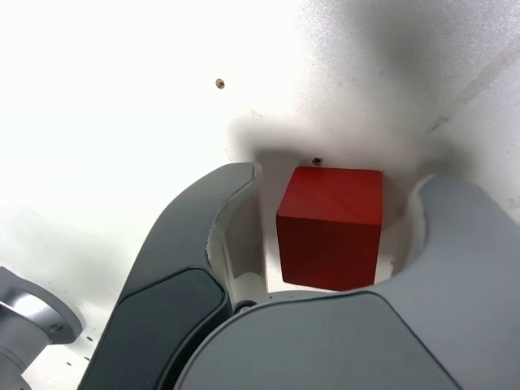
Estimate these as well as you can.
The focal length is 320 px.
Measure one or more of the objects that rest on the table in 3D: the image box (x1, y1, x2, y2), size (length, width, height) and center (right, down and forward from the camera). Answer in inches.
red cube: [276, 167, 383, 291], [1.6, 1.5, 1.7], [1.3, 0.5, 5.7] in

